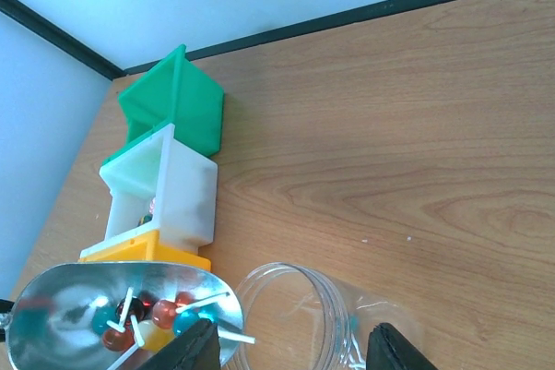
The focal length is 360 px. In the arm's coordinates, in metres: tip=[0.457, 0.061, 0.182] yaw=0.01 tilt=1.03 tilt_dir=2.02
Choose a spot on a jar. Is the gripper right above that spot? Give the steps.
Jar: at (312, 322)
Spot straight below the gripper: (457, 367)
Error right in the picture: about -0.106 m
Error up in the picture: about 0.035 m
Picture right, in the arm's axes = (cos(yaw), sin(yaw)) = (cos(0.01), sin(0.01)) = (1.000, 0.010)
Picture up, in the arm's axes = (-sin(yaw), cos(yaw)) = (-0.010, 1.000)
Move = error right * picture right + error up * picture up = -0.106 * (1.000, 0.010) + 0.035 * (-0.010, 1.000) = (-0.106, 0.034) m
Goal = tip + move = (0.457, 0.061) + (-0.106, 0.034) = (0.351, 0.095) m
Distance to move = sqrt((-0.106)^2 + 0.034^2) = 0.111 m
Lined up (within 0.02 m)? 0.111 >= 0.02, so no
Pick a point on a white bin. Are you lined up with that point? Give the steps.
White bin: at (137, 182)
Spot straight below the gripper: (457, 367)
Error right in the picture: about -0.345 m
Error up in the picture: about 0.222 m
Picture right, in the arm's axes = (cos(yaw), sin(yaw)) = (cos(0.01), sin(0.01)) = (1.000, 0.010)
Picture up, in the arm's axes = (-sin(yaw), cos(yaw)) = (-0.010, 1.000)
Move = error right * picture right + error up * picture up = -0.345 * (1.000, 0.010) + 0.222 * (-0.010, 1.000) = (-0.347, 0.219) m
Goal = tip + move = (0.457, 0.061) + (-0.347, 0.219) = (0.110, 0.280) m
Distance to move = sqrt((-0.347)^2 + 0.219^2) = 0.410 m
Lined up (within 0.02 m)? 0.410 >= 0.02, so no
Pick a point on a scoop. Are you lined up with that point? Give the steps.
Scoop: at (55, 350)
Spot straight below the gripper: (457, 367)
Error right in the picture: about -0.148 m
Error up in the picture: about 0.002 m
Picture right, in the arm's axes = (cos(yaw), sin(yaw)) = (cos(0.01), sin(0.01)) = (1.000, 0.010)
Picture up, in the arm's axes = (-sin(yaw), cos(yaw)) = (-0.010, 1.000)
Move = error right * picture right + error up * picture up = -0.148 * (1.000, 0.010) + 0.002 * (-0.010, 1.000) = (-0.148, 0.001) m
Goal = tip + move = (0.457, 0.061) + (-0.148, 0.001) = (0.309, 0.062) m
Distance to move = sqrt((-0.148)^2 + 0.001^2) = 0.148 m
Lined up (within 0.02 m)? 0.148 >= 0.02, so no
